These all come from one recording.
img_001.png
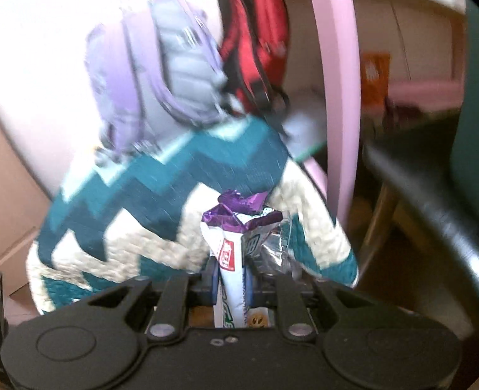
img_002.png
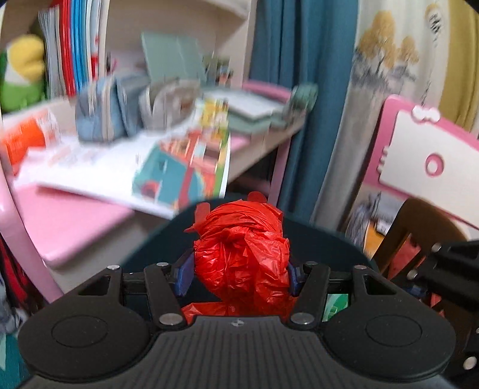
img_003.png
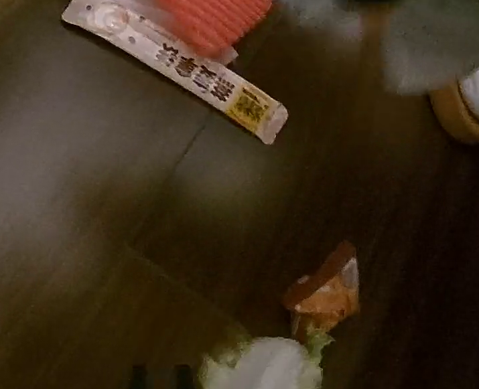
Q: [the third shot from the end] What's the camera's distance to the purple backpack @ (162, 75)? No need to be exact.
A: 45 cm or so.
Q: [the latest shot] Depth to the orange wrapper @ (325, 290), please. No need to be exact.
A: Roughly 29 cm from the viewpoint.
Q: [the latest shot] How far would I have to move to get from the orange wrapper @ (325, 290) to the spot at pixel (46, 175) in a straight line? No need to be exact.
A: That's roughly 18 cm.
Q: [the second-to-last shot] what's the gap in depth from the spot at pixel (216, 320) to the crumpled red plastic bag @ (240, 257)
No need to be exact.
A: About 6 cm further away.
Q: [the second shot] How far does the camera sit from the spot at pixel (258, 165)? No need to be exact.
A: About 126 cm from the camera.
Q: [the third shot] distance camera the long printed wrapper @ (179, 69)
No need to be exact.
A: Depth: 31 cm.
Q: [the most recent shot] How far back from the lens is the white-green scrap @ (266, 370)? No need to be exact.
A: 27 cm.
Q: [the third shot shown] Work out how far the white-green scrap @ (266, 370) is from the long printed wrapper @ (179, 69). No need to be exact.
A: 19 cm
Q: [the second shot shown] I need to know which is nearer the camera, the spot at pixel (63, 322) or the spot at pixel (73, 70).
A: That would be the spot at pixel (63, 322).
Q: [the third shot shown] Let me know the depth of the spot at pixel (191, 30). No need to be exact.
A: Estimated at 31 cm.
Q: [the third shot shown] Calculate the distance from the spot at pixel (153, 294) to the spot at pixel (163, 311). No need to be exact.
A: Roughly 1 cm in a straight line.
